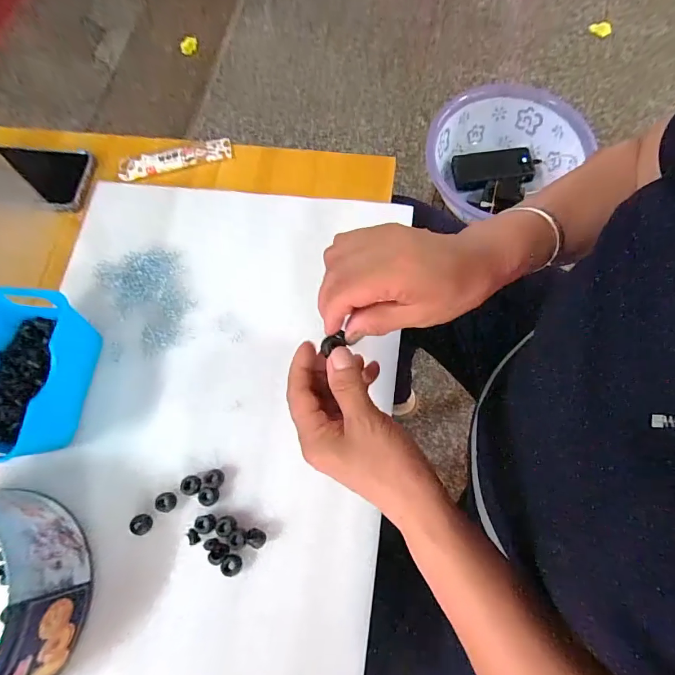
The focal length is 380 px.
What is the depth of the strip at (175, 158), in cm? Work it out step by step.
Edges: (117, 173), (232, 145)
True span ≈ 14.3 cm
Span in pixels = √((232 - 117)² + (173 - 145)²) = 118 px
Distance from the camera = focal length · true span / span in pixels = 380 · 14.3 / 118 = 46.1 cm
